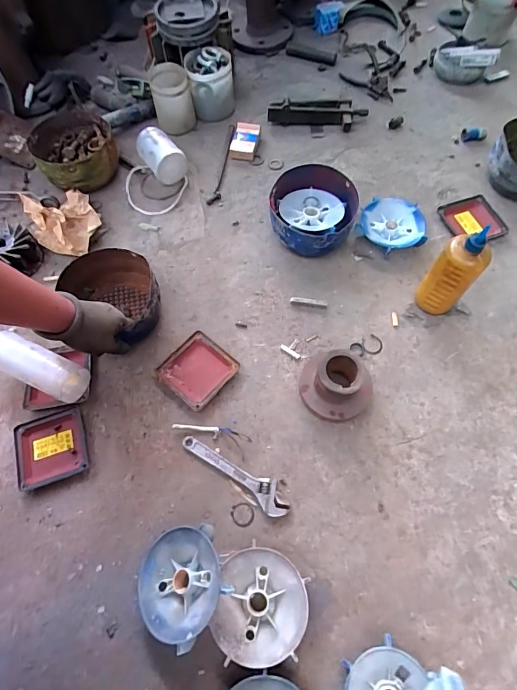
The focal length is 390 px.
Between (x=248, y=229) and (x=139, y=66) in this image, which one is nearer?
(x=248, y=229)

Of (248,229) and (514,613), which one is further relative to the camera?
(248,229)

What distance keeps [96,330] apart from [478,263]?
603 millimetres

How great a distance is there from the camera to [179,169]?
2.912 feet

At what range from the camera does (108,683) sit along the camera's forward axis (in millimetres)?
511

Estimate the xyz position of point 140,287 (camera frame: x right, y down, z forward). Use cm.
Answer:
(-24.1, -11.7, 79.4)

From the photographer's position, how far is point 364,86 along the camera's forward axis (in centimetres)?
101.3

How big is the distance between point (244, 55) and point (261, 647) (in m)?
1.38

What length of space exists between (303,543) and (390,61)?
1.19m

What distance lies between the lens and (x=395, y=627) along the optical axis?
0.52 m

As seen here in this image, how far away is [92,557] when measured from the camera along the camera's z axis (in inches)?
22.67

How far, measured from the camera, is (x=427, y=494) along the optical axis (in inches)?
23.57

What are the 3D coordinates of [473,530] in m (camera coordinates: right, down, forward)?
(0.318, 0.274, 0.574)

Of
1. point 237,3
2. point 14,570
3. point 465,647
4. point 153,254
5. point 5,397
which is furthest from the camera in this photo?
point 237,3

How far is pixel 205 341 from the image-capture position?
716mm

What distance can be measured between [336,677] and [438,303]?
58.7cm

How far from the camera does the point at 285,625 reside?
1.650 feet

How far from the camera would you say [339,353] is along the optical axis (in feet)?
2.03

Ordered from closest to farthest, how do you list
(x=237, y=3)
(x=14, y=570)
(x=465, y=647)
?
1. (x=465, y=647)
2. (x=14, y=570)
3. (x=237, y=3)

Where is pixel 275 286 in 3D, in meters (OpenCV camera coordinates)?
(0.033, -0.116, 0.776)

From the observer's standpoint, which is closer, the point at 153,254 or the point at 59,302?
the point at 59,302

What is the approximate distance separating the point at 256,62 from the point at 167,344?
2.851 feet

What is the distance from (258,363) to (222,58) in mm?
759
